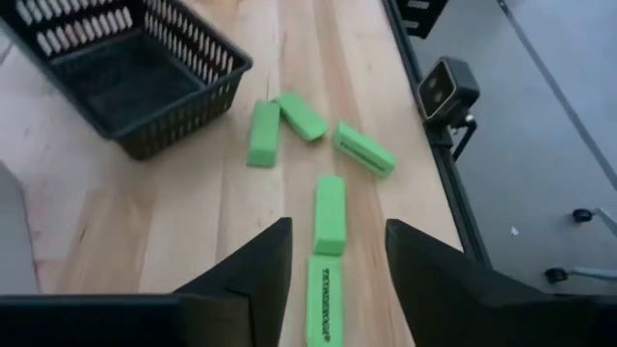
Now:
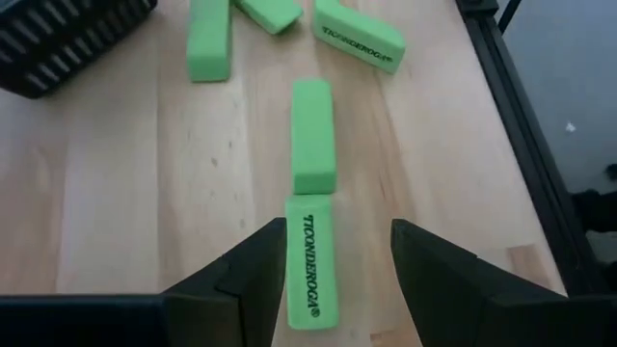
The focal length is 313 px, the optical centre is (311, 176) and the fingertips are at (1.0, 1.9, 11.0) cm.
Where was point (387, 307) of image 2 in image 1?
[374, 340]
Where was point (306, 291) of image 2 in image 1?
[321, 322]
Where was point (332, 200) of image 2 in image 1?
[341, 261]
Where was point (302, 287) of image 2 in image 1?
[319, 320]
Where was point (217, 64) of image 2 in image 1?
[269, 155]
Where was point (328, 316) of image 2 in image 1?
[335, 342]
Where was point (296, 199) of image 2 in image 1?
[317, 256]
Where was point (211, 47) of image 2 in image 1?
[266, 144]
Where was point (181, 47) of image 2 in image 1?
[244, 140]
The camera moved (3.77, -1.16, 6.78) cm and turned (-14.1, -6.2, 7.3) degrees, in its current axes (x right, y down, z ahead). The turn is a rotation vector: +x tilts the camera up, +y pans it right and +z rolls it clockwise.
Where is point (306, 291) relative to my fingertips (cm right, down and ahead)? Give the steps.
Match in image 1: (321, 322)
Lens distortion: small
Without the rotation = (321, 322) rotated by (14.1, 6.2, -7.3) degrees = (366, 233)
Disparity in x = 366 − 306 = 60 px
Pixels from centre = 366 − 311 = 55 px
Depth = (focal length × move right − pixels from centre × move ahead) / disparity = (313 × 3.77 − 55 × 6.78) / 60 = (1180.01 − 372.9) / 60 = 807.11 / 60 = 13.5 cm
Right of the camera = (x − centre x) × depth / focal length = (306 − 311) × 13.5 / 313 = -0.2 cm
Down from the camera = (y − centre y) × depth / focal length = (291 − 176) × 13.5 / 313 = 5.0 cm
From the fingertips = (right, down, depth) − fingertips = (-0.2, 5.0, 13.5) − (1.0, 1.9, 11.0) = (-1.2, 3.1, 2.5) cm
Between the fingers? no
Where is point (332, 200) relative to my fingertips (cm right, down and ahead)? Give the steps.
Match in image 1: (341, 261)
Lens distortion: small
Without the rotation = (341, 261) rotated by (14.1, 6.2, -7.3) degrees = (380, 176)
Disparity in x = 380 − 332 = 48 px
Pixels from centre = 380 − 311 = 69 px
Depth = (focal length × move right − pixels from centre × move ahead) / disparity = (313 × 3.77 − 69 × 6.78) / 48 = (1180.01 − 467.82) / 48 = 712.19 / 48 = 14.8 cm
Right of the camera = (x − centre x) × depth / focal length = (332 − 311) × 14.8 / 313 = 1.0 cm
Down from the camera = (y − centre y) × depth / focal length = (200 − 176) × 14.8 / 313 = 1.1 cm
From the fingertips = (right, down, depth) − fingertips = (1.0, 1.1, 14.8) − (1.0, 1.9, 11.0) = (0.0, -0.8, 3.8) cm
Between the fingers? no
